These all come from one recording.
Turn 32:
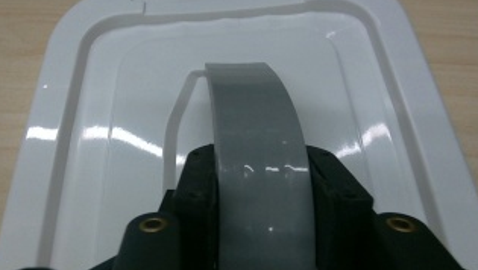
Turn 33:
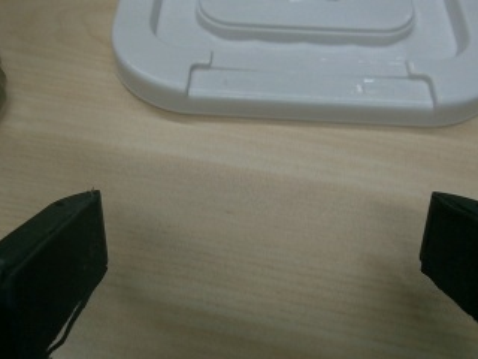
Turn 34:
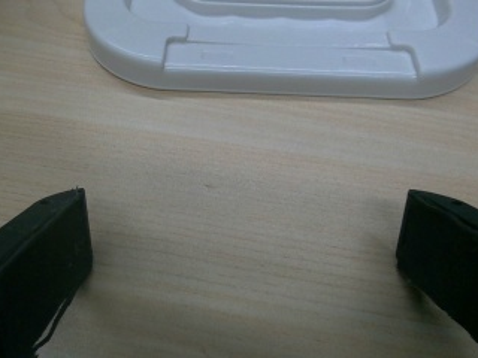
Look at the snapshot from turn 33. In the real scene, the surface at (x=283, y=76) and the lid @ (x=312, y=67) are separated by 1.7 cm, point to point.
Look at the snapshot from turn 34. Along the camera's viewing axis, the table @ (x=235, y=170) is 11.2 cm out.
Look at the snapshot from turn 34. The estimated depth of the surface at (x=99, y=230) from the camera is 9.9 cm.
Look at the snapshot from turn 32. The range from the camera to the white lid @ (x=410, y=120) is 14.2 cm.
